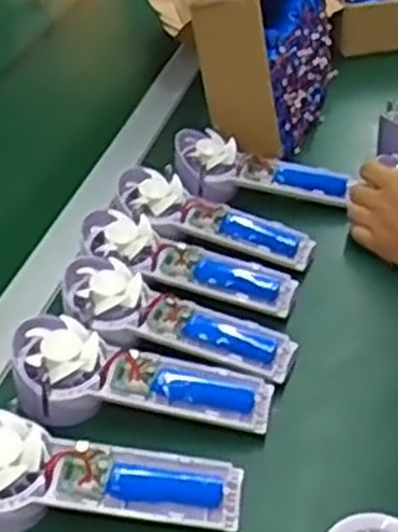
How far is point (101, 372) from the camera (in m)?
0.533
